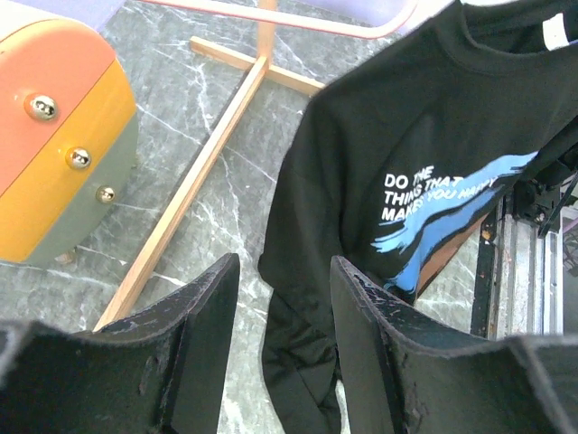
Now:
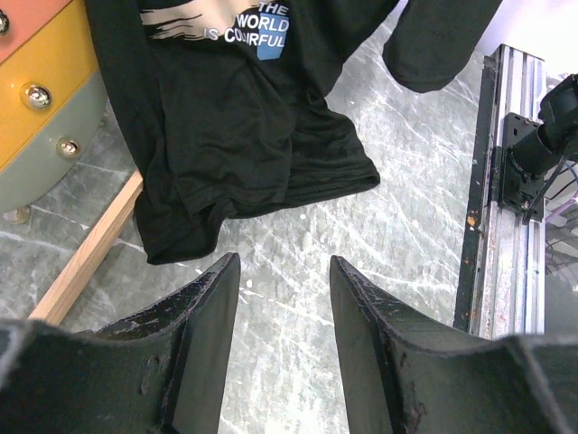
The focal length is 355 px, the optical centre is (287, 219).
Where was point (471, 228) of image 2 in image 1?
[486, 242]
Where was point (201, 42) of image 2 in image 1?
moved
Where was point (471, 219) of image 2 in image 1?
[486, 233]
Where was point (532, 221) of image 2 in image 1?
[549, 232]
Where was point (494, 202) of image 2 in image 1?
[509, 216]
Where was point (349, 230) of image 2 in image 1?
hidden
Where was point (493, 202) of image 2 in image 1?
[508, 215]
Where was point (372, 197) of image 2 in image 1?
hidden
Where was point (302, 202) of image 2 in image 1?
hidden
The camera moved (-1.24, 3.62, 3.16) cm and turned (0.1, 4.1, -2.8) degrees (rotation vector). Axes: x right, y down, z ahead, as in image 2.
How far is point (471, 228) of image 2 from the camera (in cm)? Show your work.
In image 1: (486, 242)
Lens distortion: small
With the camera's turn undone = (486, 242) rotated by (-0.1, -4.1, 2.8) degrees = (453, 251)
Disparity in y = 251 - 228 = 23 px
Pixels from centre = 251 - 219 = 32 px
Depth = (focal length · move down - pixels from centre · move ahead) / disparity = (355 · 3.62 - 32 · 3.16) / 23 = (1285.1 - 101.12) / 23 = 1183.98 / 23 = 51.5 cm
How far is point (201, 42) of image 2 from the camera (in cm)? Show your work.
In image 1: it moved, so can't triangulate
Estimated depth ≈ 38.5 cm
